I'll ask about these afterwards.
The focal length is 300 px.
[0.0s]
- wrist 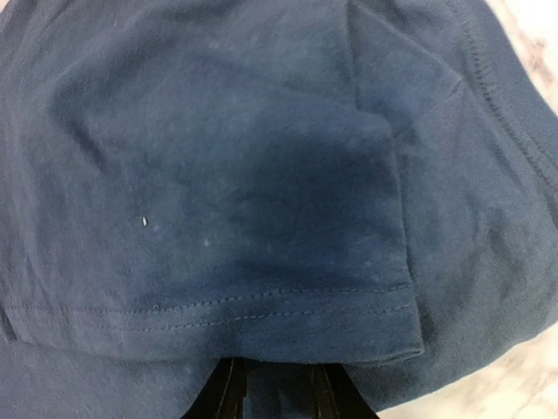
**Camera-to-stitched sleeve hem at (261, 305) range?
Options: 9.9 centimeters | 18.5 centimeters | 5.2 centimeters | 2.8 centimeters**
9.9 centimeters

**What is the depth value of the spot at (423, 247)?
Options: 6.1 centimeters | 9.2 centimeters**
9.2 centimeters

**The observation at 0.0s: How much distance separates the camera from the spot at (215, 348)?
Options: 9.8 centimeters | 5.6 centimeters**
9.8 centimeters

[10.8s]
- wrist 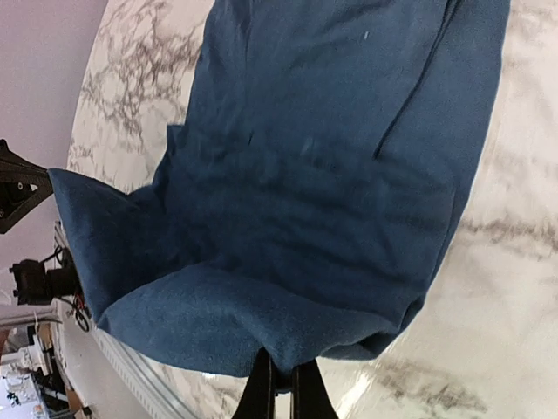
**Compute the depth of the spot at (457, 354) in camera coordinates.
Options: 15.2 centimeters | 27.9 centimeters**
15.2 centimeters

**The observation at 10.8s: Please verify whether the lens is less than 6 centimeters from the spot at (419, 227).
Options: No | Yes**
No

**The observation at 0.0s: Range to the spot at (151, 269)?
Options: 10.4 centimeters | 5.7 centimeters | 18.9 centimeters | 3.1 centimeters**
10.4 centimeters

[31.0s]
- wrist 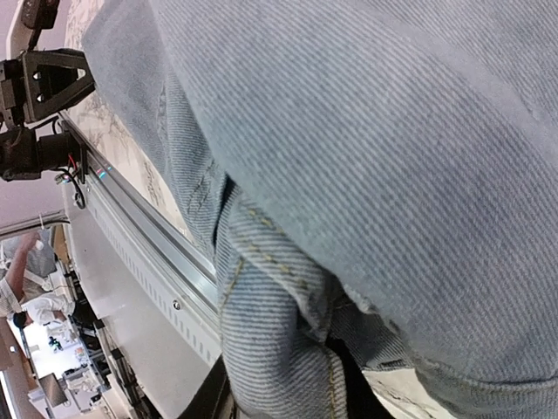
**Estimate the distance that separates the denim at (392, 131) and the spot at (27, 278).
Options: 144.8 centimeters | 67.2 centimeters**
144.8 centimeters

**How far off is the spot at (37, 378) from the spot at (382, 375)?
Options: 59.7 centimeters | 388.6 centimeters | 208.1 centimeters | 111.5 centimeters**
388.6 centimeters

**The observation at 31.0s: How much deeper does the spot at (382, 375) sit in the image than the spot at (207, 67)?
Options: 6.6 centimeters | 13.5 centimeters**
6.6 centimeters

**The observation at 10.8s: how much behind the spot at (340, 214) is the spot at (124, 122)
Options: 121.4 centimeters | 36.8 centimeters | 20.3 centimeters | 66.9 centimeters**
20.3 centimeters

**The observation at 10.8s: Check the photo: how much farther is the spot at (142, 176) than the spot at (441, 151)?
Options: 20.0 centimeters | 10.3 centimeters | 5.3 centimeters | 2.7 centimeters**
20.0 centimeters

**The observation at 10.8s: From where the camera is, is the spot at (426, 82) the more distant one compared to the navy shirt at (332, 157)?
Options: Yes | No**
No

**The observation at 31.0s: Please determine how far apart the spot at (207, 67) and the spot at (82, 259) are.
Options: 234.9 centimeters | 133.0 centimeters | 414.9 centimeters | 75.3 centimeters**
75.3 centimeters

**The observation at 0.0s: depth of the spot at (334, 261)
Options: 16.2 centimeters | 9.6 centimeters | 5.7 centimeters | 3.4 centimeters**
9.6 centimeters

